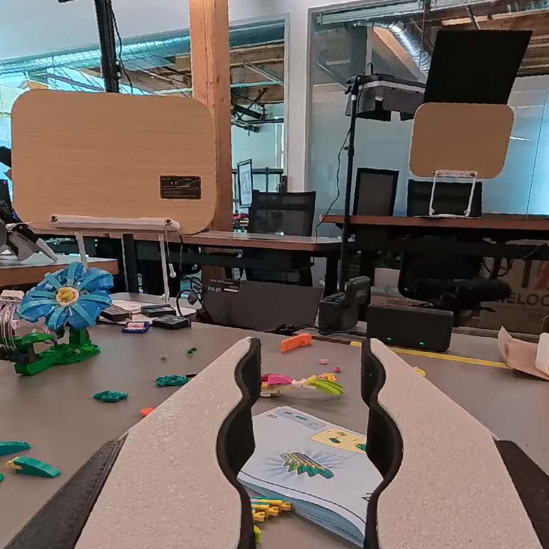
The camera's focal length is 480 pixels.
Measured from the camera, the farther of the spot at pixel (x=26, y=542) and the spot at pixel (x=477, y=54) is the spot at pixel (x=477, y=54).
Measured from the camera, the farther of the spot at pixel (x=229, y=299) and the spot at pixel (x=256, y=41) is the spot at pixel (x=256, y=41).
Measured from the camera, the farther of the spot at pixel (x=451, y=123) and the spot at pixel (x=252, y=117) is the spot at pixel (x=252, y=117).
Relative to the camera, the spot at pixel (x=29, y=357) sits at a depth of 56 centimetres.
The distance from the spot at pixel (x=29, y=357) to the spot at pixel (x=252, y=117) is 489 centimetres.
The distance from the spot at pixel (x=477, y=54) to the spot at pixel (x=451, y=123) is 21 centimetres.
